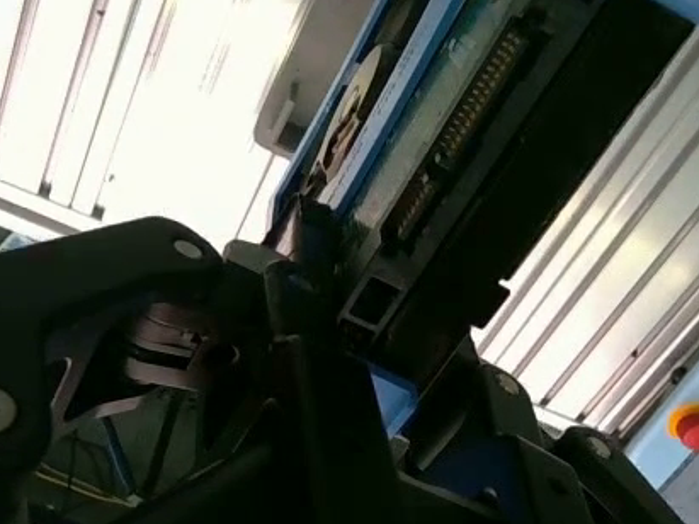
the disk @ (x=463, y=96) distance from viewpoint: 11.0 centimetres
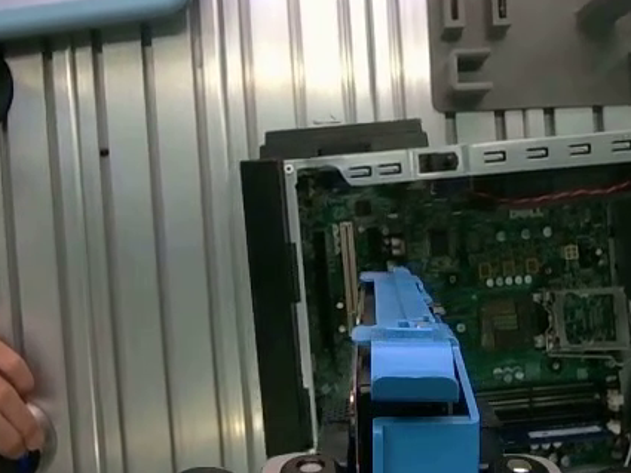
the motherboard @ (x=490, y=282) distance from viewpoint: 44.1 centimetres
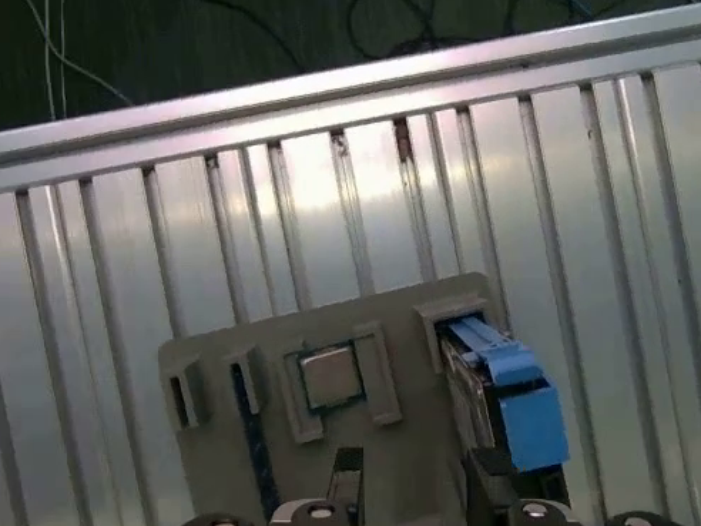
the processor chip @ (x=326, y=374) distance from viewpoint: 33.9 centimetres
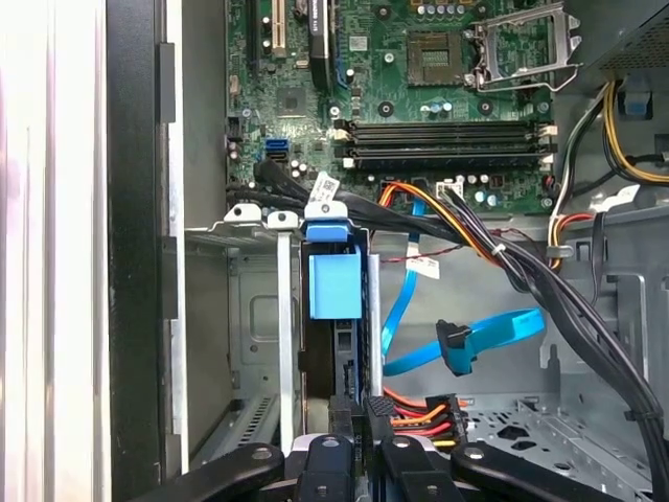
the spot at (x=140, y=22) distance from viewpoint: 15.5 centimetres
